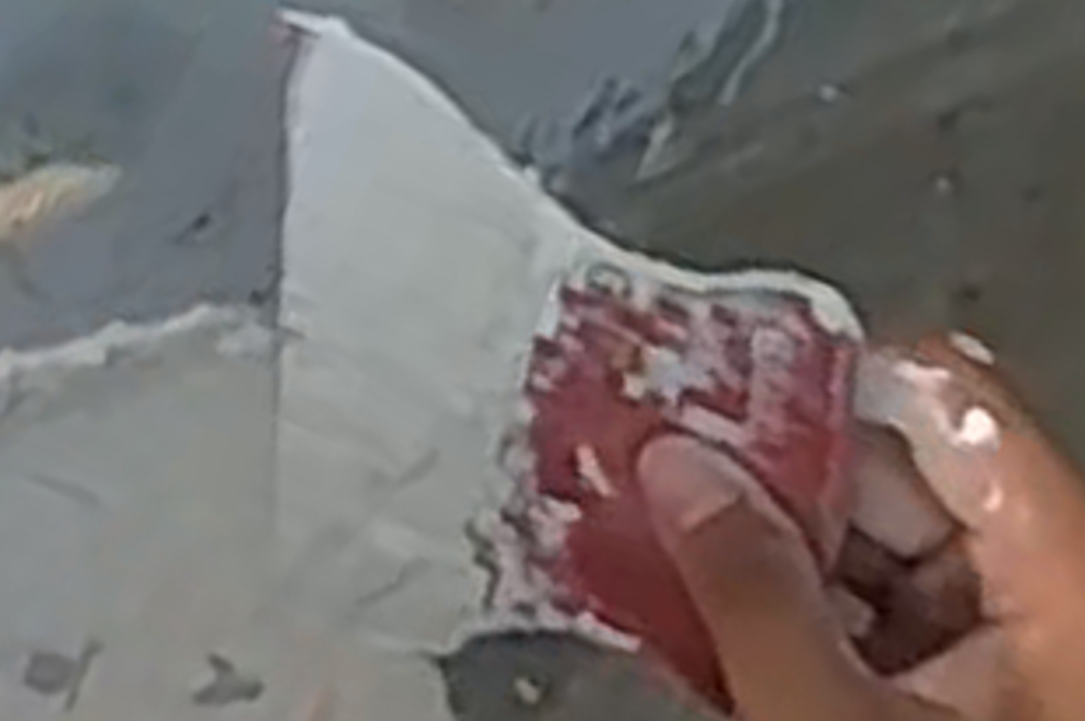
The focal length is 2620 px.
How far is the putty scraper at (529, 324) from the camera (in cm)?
44.2
